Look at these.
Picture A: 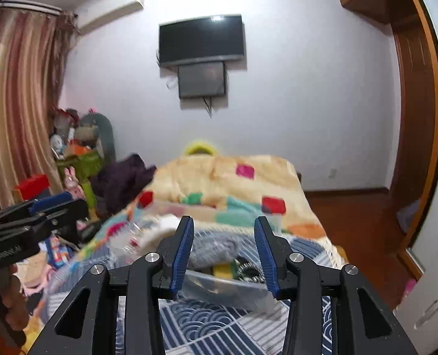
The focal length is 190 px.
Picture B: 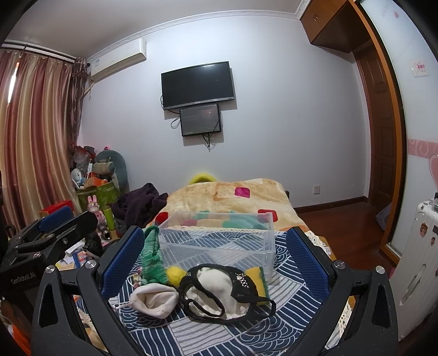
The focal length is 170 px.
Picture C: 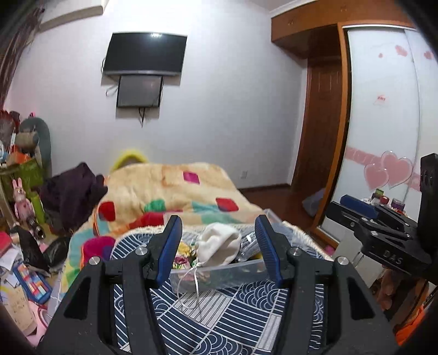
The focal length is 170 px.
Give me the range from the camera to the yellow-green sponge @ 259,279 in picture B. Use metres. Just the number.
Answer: 0.228
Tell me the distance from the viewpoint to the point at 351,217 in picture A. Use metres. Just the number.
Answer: 1.326
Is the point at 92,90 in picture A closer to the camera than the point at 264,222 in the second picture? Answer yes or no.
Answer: no
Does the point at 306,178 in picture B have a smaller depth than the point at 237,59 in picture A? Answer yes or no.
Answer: no
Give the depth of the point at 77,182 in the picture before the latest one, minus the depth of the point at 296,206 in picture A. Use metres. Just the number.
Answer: 0.900
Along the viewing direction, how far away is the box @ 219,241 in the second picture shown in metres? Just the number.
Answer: 0.417
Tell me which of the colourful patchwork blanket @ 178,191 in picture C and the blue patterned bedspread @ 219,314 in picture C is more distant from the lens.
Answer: colourful patchwork blanket
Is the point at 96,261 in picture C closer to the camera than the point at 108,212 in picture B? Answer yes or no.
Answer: yes
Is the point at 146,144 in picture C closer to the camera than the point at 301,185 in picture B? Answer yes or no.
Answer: yes
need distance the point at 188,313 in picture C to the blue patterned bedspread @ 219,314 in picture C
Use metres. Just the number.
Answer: 0.047
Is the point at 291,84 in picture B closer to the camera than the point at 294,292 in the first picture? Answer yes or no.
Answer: no
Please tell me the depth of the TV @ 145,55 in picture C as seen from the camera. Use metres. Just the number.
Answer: 1.069
